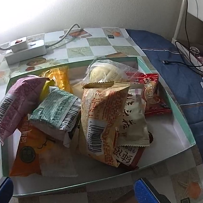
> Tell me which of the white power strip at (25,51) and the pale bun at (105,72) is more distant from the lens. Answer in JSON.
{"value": "white power strip"}
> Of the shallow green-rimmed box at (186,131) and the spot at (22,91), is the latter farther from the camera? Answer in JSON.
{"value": false}
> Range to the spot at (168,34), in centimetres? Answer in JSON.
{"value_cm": 58.1}
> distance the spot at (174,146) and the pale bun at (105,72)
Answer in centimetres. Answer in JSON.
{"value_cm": 17.3}
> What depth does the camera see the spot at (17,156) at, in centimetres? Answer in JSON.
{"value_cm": 14.9}
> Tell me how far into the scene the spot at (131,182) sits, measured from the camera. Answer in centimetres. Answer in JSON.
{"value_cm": 18.2}
